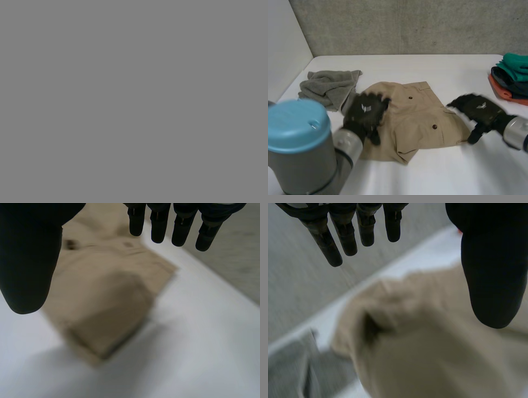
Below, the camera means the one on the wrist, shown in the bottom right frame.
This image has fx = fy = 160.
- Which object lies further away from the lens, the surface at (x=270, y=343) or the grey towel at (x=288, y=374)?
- the surface at (x=270, y=343)
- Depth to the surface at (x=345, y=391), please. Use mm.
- 248 mm
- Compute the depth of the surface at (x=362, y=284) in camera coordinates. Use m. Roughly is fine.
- 0.72 m
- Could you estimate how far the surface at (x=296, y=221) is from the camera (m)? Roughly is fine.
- 0.59 m
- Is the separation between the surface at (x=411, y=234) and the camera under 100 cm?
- yes
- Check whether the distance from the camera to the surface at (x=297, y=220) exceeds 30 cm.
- yes
